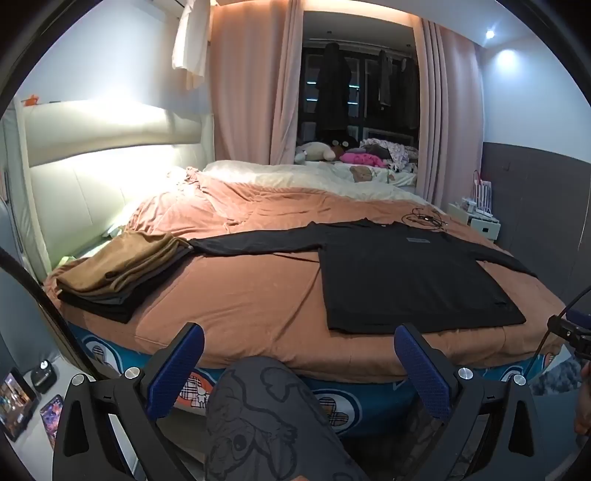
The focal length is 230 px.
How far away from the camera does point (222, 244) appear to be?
2.153 feet

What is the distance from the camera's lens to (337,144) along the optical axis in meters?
2.23

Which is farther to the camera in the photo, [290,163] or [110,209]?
[290,163]

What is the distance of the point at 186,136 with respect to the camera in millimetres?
1384

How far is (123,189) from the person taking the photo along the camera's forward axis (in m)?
0.78

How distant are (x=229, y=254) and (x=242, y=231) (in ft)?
0.74

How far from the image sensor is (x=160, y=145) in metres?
1.10

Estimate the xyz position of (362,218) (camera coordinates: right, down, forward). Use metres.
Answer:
(0.289, -0.096, 0.952)

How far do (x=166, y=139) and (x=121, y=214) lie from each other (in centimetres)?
63.6

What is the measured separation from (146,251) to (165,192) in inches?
21.26

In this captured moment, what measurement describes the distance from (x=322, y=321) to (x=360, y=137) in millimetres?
2559

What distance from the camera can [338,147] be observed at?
2.12 meters

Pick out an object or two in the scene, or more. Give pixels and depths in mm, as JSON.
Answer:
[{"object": "orange-brown duvet", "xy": [236, 293], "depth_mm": 455}, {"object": "black long-sleeved shirt", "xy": [407, 281], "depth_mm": 493}, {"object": "white bedside cabinet", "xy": [477, 218], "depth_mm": 1386}]

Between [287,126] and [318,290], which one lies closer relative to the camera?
[318,290]

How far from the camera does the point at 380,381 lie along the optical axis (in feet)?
1.03

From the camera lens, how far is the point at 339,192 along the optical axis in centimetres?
130.4

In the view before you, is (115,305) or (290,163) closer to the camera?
(115,305)

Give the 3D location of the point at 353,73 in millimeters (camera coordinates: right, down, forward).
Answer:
(689, -2028, 2139)
